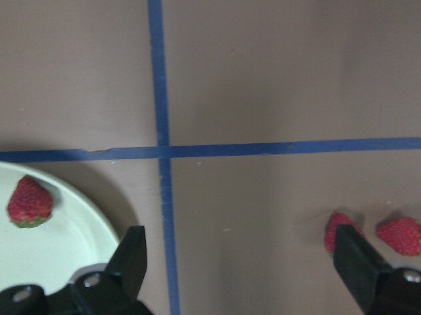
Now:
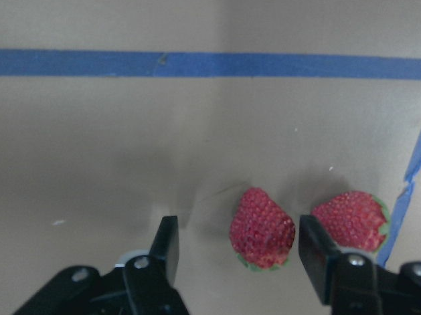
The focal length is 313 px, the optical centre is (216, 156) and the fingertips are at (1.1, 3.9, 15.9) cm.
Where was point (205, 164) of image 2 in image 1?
[310, 199]
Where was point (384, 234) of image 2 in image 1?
out of view
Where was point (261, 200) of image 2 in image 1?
[343, 221]
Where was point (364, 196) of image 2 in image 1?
[411, 220]
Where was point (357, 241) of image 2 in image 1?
[406, 248]
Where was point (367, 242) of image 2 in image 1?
[412, 248]
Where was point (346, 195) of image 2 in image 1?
[399, 219]
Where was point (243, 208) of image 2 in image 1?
[332, 225]
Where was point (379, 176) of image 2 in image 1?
out of view
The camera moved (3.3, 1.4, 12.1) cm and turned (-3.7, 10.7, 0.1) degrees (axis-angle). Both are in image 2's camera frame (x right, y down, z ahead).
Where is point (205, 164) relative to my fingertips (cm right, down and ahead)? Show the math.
In image 1: (310, 199)
Lens distortion: small
Corrected for the turn = (310, 199) rotated by (3.7, -10.7, -0.1) degrees = (249, 177)
Shift in x = 249 - 205 = 44 px
Pixels from centre = 249 - 216 = 33 px
Depth = (focal length · move right - pixels from centre · move ahead) / shift = (313 · 3.3 - 33 · 12.1) / 44 = (1032.9 - 399.3) / 44 = 633.6 / 44 = 14.4 cm
Right of the camera = (x - centre x) · depth / focal length = (205 - 216) · 14.4 / 313 = -0.5 cm
Down from the camera = (y - centre y) · depth / focal length = (164 - 156) · 14.4 / 313 = 0.4 cm
Offset = (right, down, depth) - fingertips = (-0.5, 0.4, 14.4) - (1.1, 3.9, 15.9) = (-1.6, -3.5, -1.5) cm
Between the fingers? no
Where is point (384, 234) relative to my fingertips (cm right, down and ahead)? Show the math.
In image 1: out of view, so can't triangulate
Estimated depth ≈ 14.9 cm
Right of the camera = (x - centre x) · depth / focal length = (384 - 216) · 14.9 / 313 = 8.0 cm
Down from the camera = (y - centre y) · depth / focal length = (234 - 156) · 14.9 / 313 = 3.7 cm
Offset = (right, down, depth) - fingertips = (8.0, 3.7, 14.9) - (1.1, 3.9, 15.9) = (6.9, -0.2, -1.0) cm
Between the fingers? no
